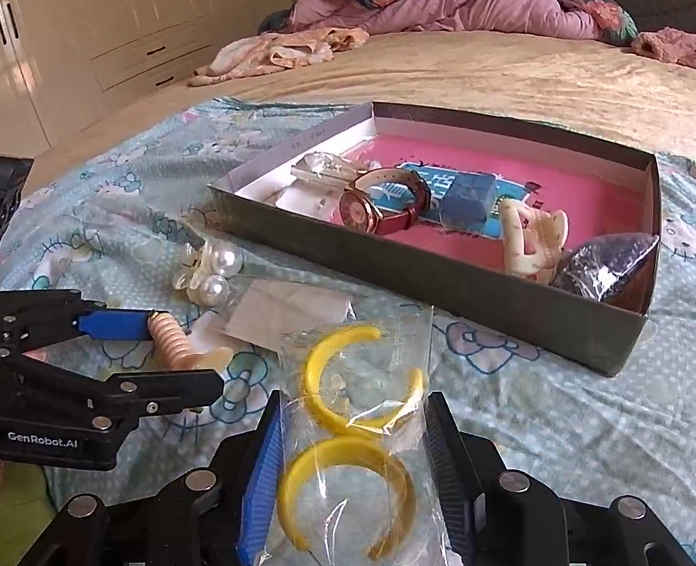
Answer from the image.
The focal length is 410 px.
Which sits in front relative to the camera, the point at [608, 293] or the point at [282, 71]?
Comparing the point at [608, 293] and the point at [282, 71], the smaller distance from the camera belongs to the point at [608, 293].
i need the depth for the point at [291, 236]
The camera is separated from the point at [291, 236] by 25.9 centimeters.
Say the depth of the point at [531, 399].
Along the camera's viewing axis, the point at [531, 399] is 16.4 centimeters out.
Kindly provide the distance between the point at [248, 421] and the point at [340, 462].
Going straight from the point at [248, 421] to the point at [340, 462] covers 9.7 centimeters.
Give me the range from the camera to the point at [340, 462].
Measured from the camera, the point at [340, 462] is 9.9 centimeters away.
